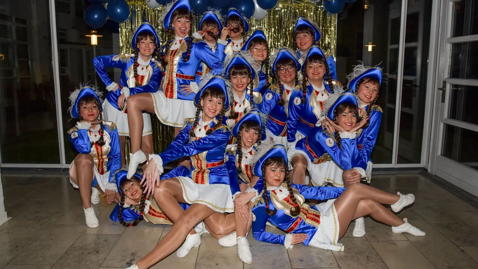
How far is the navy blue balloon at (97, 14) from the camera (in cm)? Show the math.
Edges: (95, 3), (95, 28)
Real span ≈ 26.5 cm
Span in pixels = 28 − 3 = 25 px
Focal length ≈ 410 px
Depth = focal length × real span ÷ span in pixels = 410 × 26.5 ÷ 25 = 434.6 cm
